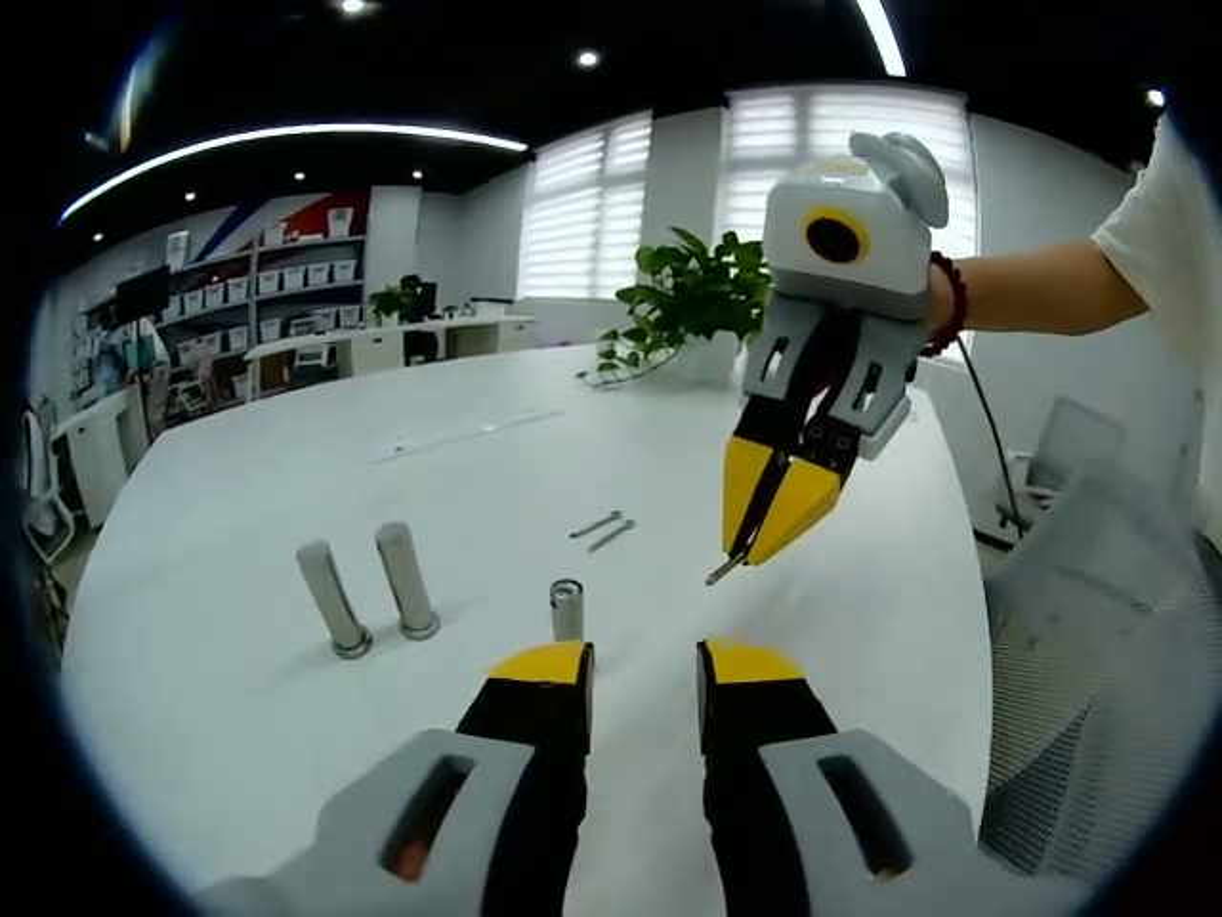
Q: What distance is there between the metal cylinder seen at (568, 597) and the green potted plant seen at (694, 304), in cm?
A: 76.3 centimetres
